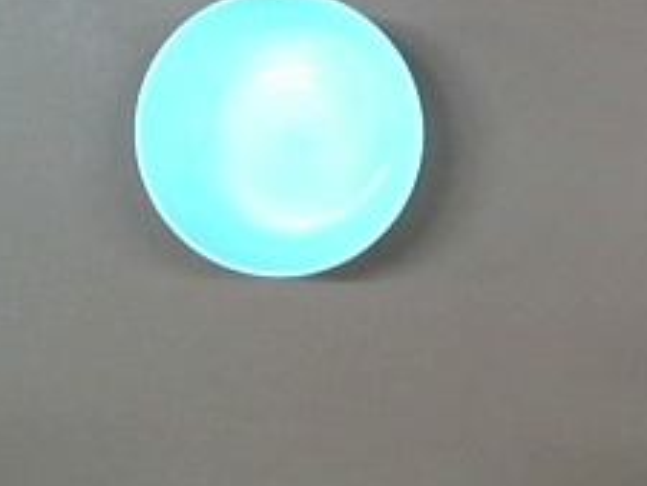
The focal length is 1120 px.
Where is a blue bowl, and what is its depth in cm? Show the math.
Location: (277, 130)
Edge pixels: (136, 133), (424, 133)
Span in the image = 424 − 136 = 288 px
Real span ≈ 12.4 cm
Depth = focal length × real span / span in the image = 1120 × 12.4 / 288 = 48.2 cm
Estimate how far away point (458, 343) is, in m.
0.504
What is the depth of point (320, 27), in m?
0.482
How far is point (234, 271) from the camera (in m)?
0.503
